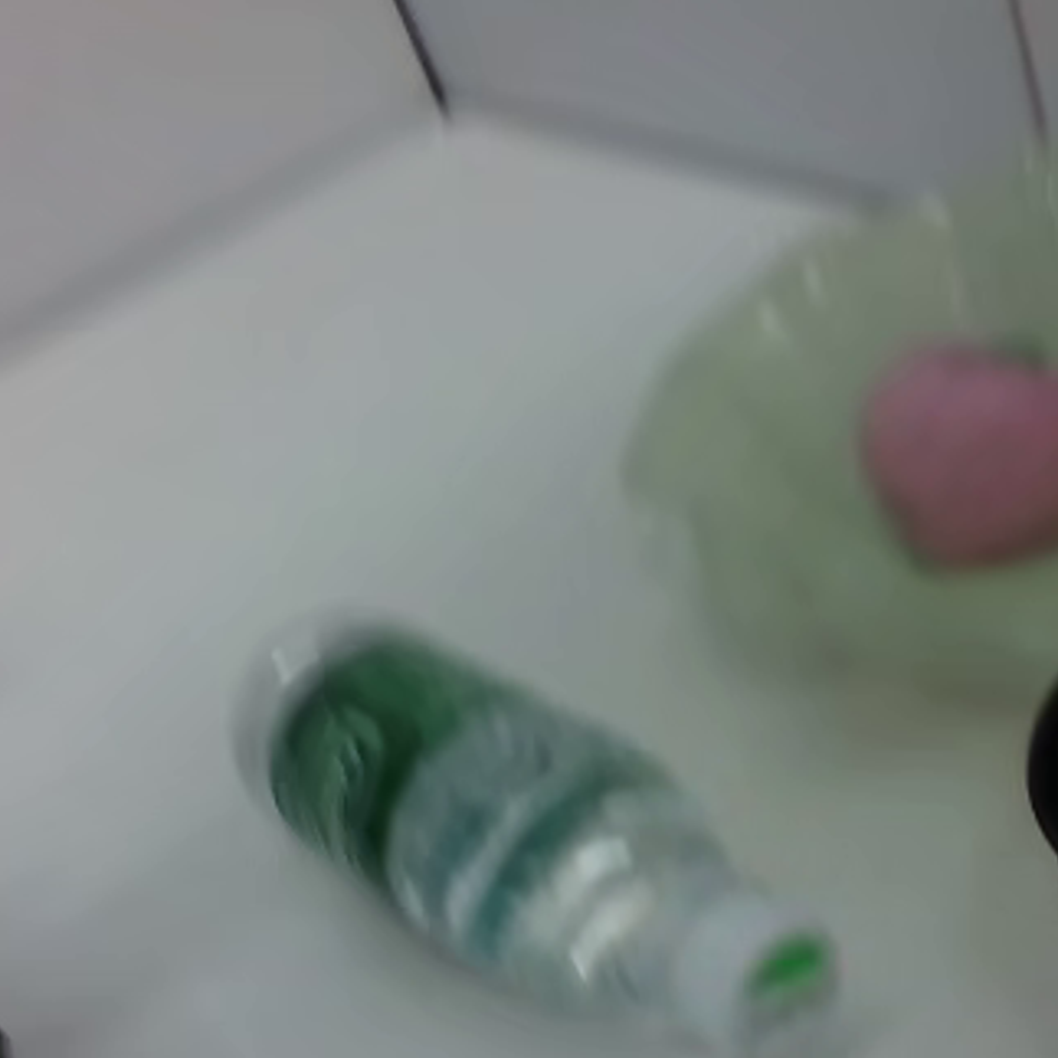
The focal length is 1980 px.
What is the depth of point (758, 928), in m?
0.376
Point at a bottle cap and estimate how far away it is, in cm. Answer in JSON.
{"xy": [751, 977], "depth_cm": 37.2}
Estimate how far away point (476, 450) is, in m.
0.668
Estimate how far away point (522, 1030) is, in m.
0.442
